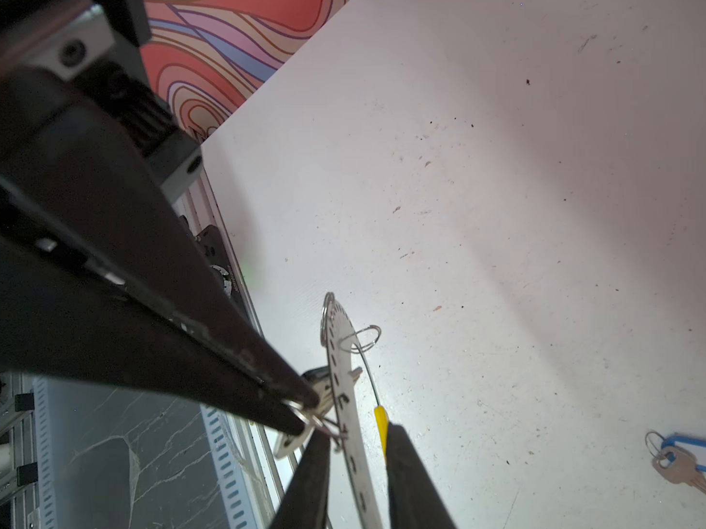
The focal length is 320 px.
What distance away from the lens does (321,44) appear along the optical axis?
1.661ft

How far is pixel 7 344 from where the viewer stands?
0.053 meters

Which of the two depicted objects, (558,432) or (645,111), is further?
(645,111)

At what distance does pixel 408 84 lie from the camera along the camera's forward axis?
1.409 ft

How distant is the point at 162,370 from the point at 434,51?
47.9cm

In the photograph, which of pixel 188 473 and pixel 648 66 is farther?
pixel 188 473

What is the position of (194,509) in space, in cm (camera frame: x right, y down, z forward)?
(-20.4, 29.5, 42.0)

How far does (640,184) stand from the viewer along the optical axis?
30.6 cm

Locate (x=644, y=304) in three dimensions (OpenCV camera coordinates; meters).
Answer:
(0.259, 0.033, 0.287)

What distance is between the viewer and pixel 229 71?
1.808 ft

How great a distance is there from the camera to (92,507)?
0.490 m

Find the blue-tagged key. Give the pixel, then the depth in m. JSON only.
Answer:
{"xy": [699, 464], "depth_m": 0.255}

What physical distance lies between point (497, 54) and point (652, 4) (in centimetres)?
14.8

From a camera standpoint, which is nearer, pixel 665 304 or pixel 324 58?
pixel 665 304

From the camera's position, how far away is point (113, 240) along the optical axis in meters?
0.060

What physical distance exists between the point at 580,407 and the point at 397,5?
1.712 ft

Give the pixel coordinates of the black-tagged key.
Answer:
[328, 393]

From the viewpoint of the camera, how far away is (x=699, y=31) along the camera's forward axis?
31.2 cm

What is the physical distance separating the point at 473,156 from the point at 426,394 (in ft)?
0.841
